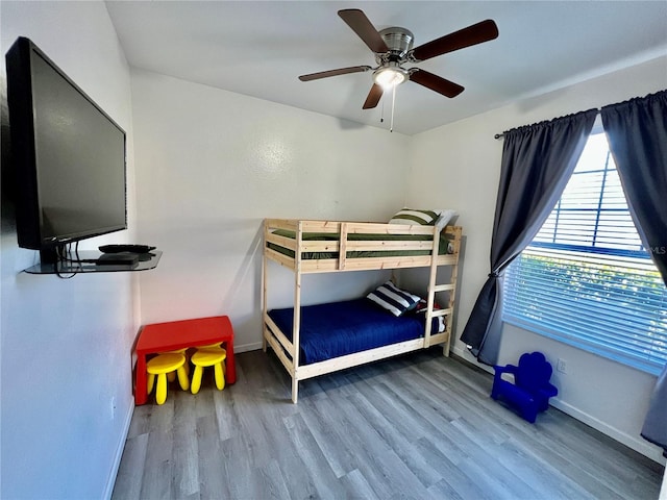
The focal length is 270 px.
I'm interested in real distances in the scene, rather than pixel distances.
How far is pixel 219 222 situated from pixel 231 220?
0.12 metres

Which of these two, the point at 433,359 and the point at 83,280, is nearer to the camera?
the point at 83,280

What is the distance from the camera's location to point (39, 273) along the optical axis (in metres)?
0.74

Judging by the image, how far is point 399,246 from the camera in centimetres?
245

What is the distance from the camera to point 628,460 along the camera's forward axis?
1.72m

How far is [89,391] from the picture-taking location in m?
1.15

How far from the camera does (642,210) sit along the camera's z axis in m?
1.69

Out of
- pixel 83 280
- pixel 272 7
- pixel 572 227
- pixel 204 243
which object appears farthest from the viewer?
pixel 204 243

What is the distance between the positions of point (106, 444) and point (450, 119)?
3722 millimetres

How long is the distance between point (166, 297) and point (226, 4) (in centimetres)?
223

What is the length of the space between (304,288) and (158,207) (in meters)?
1.61

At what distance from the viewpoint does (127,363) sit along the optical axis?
186 centimetres

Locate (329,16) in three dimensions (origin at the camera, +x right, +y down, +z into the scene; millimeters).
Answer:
(-20, -1311, 1500)

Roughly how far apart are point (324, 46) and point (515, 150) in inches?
71.3

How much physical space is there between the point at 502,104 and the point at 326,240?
209 cm

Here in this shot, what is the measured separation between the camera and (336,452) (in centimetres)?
168

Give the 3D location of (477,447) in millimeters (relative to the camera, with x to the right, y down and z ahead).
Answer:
(955, 1306, 1771)

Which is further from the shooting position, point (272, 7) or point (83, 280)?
point (272, 7)

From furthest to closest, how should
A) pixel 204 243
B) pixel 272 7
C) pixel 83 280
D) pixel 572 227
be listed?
pixel 204 243 → pixel 572 227 → pixel 272 7 → pixel 83 280

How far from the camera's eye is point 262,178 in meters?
2.71

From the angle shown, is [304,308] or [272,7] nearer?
[272,7]

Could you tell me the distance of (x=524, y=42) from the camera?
162 centimetres

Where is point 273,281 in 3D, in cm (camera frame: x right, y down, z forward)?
(-64, 34, 288)
